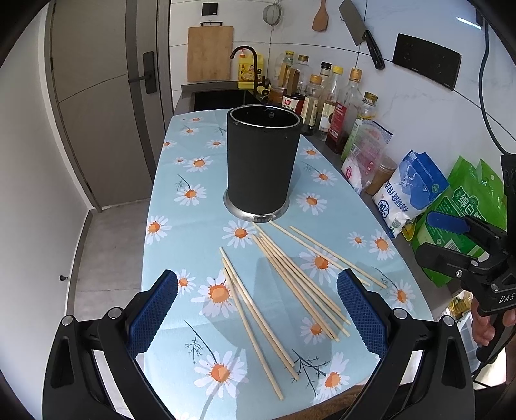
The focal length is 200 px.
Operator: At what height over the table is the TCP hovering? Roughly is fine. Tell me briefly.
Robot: The tips are 133 mm up.
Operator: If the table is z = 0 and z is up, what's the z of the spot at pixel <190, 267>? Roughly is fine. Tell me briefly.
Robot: Its height is 0 mm.
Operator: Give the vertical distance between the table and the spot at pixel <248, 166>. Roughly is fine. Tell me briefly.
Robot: It's 100 mm up.
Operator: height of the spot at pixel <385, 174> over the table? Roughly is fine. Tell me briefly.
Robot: Its height is 65 mm.
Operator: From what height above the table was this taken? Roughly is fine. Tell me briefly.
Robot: The camera is at 253 mm.
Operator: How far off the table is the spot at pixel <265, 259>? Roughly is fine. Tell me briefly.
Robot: Its height is 0 mm.
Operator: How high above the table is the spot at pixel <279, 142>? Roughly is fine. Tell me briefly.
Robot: Its height is 141 mm.
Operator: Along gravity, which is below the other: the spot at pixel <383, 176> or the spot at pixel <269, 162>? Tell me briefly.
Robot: The spot at pixel <383, 176> is lower.
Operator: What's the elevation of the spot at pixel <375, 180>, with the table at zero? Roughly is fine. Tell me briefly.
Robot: Its height is 43 mm.
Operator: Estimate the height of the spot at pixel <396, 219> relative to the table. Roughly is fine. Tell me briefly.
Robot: It's 29 mm up.
